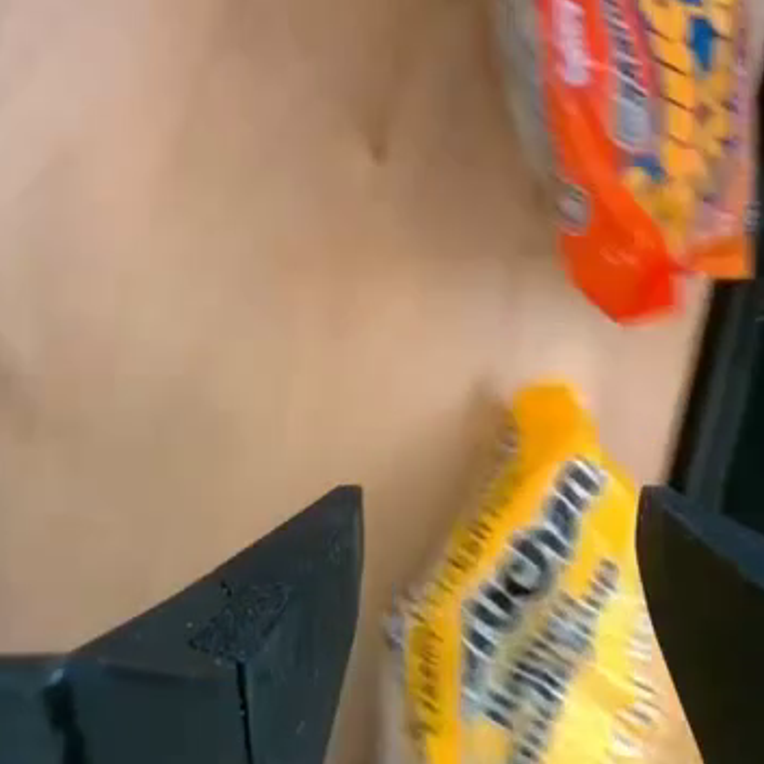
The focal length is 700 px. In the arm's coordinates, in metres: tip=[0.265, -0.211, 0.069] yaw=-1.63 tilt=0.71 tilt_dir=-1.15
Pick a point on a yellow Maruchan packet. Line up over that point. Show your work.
Yellow Maruchan packet: pixel (496, 602)
Going straight down, the gripper lands at: (294, 460)
Offset right in the picture ≈ 0.042 m
Offset up in the picture ≈ -0.037 m
Picture right, in the arm's axes = (cos(yaw), sin(yaw)) = (cos(-1.63), sin(-1.63)) = (-0.059, -0.998)
Picture up, in the arm's axes = (-sin(yaw), cos(yaw)) = (0.998, -0.059)
Move = offset right · picture right + offset up · picture up = 0.042 · (-0.059, -0.998) + (-0.037) · (0.998, -0.059) = (-0.039, -0.040) m
New position = tip + move = (0.265, -0.211) + (-0.039, -0.040) = (0.226, -0.251) m
Length of the move = √((-0.039)² + (-0.040)²) = 0.056 m
Lined up before moving (within 0.02 m)? 0.056 ≥ 0.02, so no
